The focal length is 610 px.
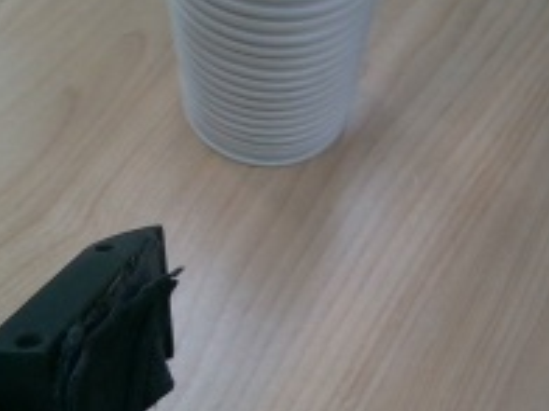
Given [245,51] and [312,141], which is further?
[312,141]

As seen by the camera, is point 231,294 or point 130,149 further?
point 130,149

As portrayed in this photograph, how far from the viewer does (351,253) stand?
23.8 centimetres

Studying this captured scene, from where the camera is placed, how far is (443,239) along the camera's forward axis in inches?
9.55

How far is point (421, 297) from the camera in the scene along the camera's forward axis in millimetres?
229

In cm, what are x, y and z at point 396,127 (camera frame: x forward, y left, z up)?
(27.0, -5.5, 3.5)

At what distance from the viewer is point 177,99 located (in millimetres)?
272

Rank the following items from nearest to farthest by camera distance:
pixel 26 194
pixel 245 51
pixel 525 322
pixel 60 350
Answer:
pixel 60 350 → pixel 245 51 → pixel 525 322 → pixel 26 194

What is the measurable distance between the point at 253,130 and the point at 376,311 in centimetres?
8.4

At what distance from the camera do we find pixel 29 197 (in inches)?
9.68

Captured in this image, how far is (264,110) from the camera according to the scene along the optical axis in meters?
0.228

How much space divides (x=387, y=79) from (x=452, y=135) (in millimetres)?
40

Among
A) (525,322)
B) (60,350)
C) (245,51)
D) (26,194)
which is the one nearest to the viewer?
(60,350)

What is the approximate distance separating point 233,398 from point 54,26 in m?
0.187

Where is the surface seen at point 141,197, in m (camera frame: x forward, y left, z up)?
(0.248, 0.052, 0.003)

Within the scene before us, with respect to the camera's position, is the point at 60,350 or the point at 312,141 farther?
the point at 312,141

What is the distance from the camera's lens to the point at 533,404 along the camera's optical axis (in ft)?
0.687

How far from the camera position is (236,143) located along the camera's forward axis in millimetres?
248

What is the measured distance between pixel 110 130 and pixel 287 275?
97 millimetres

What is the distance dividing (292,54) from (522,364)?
0.459ft

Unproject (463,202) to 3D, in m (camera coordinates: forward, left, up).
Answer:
(0.251, -0.080, 0.001)

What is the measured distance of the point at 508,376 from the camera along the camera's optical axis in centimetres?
21.5
